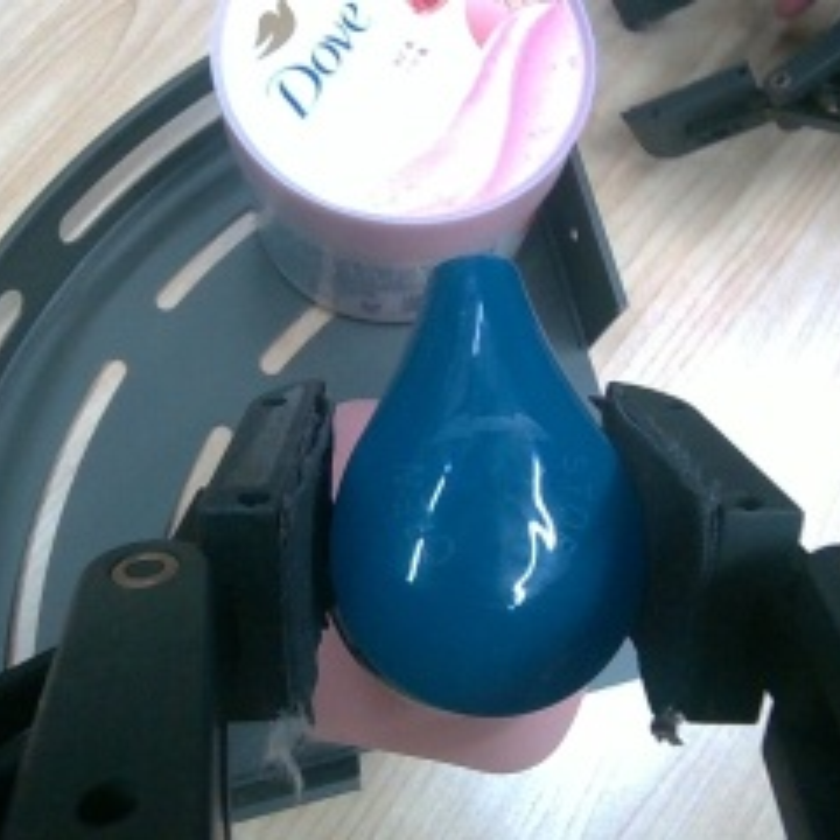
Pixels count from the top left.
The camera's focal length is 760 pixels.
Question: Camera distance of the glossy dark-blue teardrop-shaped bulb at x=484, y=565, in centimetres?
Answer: Estimated at 8.6 cm.

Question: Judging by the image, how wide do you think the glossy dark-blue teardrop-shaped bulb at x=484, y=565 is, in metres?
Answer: Probably around 0.037 m.

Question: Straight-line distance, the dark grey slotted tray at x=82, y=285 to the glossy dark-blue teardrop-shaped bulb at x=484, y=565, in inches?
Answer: Approximately 7.9 in.

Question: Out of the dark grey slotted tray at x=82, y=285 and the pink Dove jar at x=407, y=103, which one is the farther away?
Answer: The farther one is the dark grey slotted tray.

